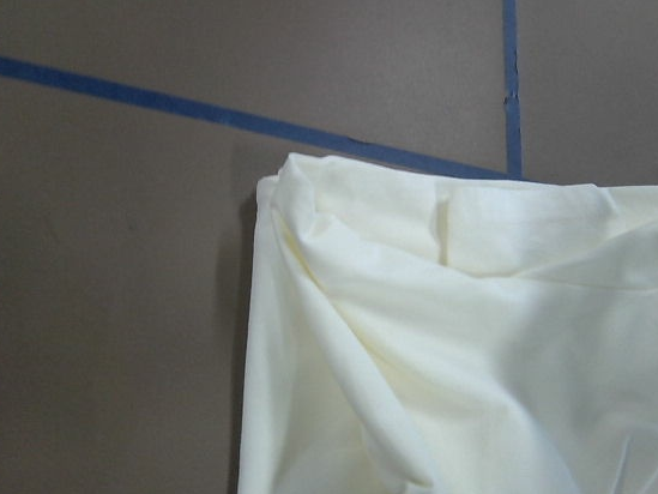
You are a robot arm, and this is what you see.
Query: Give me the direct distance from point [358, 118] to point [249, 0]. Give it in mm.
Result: About 87 mm apart.
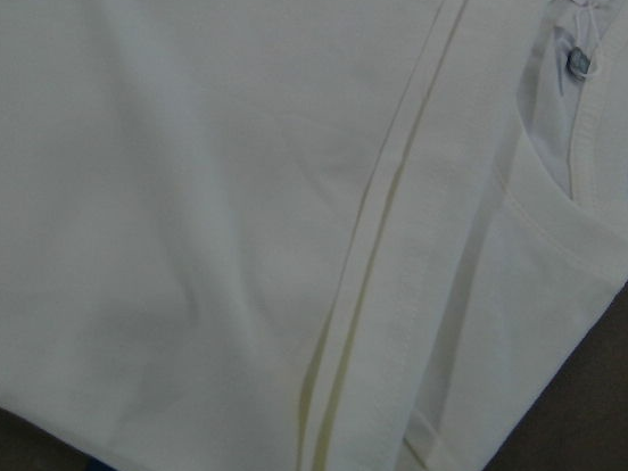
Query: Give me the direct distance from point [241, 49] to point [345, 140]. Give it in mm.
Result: About 64 mm apart.
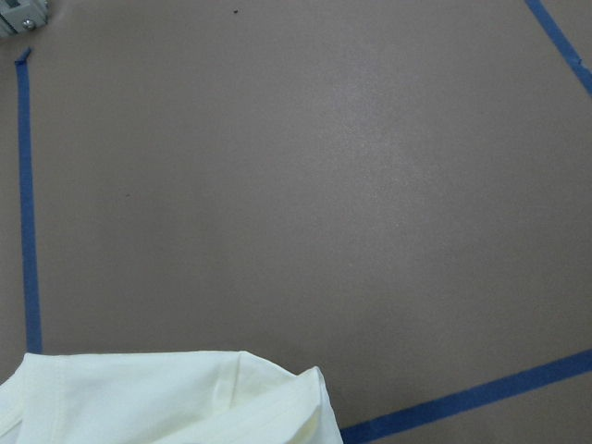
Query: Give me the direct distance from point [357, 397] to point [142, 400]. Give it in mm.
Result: About 123 mm apart.
